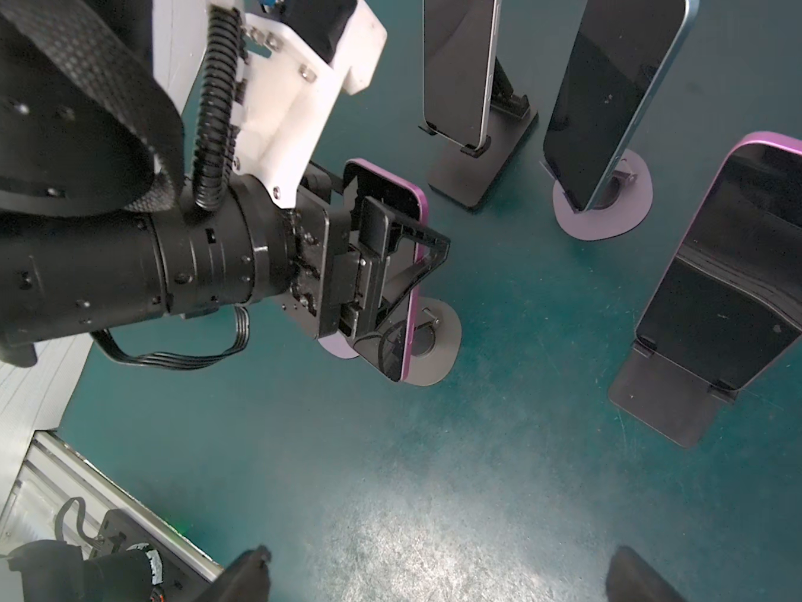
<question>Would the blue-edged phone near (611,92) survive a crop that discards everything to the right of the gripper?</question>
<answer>no</answer>
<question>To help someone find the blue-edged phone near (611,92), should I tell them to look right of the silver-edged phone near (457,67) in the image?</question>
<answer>yes</answer>
